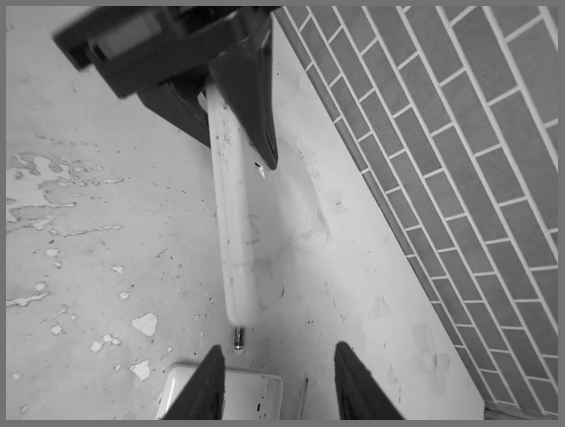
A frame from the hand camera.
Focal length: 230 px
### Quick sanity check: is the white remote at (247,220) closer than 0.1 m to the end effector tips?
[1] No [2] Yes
2

